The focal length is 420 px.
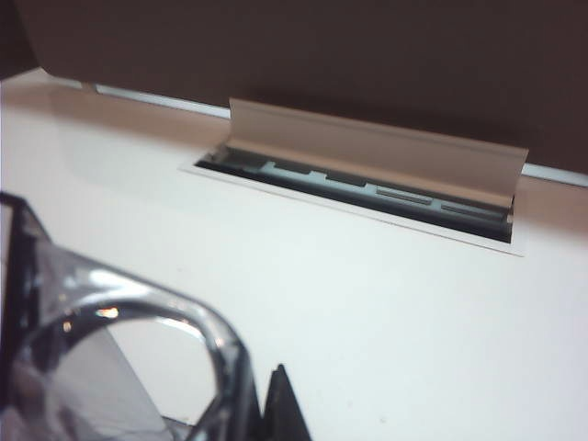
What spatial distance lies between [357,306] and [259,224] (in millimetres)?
143

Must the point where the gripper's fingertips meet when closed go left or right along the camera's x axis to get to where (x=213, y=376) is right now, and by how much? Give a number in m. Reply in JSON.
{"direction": "left", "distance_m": 0.051}

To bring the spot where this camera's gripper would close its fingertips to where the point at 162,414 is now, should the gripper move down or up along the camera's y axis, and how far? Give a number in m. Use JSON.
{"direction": "down", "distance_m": 0.090}

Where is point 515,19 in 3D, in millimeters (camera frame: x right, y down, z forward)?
(209, -193, 405)

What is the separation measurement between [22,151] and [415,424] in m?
0.588

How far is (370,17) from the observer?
0.461 meters

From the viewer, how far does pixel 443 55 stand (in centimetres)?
45.3

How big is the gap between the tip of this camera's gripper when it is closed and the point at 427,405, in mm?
220

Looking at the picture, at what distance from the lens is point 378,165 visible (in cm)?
51.4

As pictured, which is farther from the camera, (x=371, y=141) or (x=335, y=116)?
(x=335, y=116)

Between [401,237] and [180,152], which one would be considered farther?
[180,152]

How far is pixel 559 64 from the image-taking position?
41.2 cm

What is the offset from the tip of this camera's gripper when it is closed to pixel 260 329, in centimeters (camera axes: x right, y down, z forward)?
(-2.1, 4.9, 23.1)

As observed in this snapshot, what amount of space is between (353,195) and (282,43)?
0.214 metres

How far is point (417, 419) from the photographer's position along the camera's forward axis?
0.880 ft

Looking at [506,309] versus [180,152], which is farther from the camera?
[180,152]

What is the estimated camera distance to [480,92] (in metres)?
0.459

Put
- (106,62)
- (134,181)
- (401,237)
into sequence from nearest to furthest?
(401,237) → (134,181) → (106,62)

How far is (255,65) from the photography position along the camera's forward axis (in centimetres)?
56.1

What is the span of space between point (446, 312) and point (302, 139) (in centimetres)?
29.4

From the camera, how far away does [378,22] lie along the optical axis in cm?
46.1

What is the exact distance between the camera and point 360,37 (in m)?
0.478

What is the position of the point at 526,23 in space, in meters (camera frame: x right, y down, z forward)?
(0.218, -0.188, 0.402)

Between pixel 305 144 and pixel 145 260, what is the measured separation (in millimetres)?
254

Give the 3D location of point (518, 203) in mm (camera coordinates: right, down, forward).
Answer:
(240, -17, 460)

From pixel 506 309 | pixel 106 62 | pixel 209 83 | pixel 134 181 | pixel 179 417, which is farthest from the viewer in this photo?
pixel 106 62
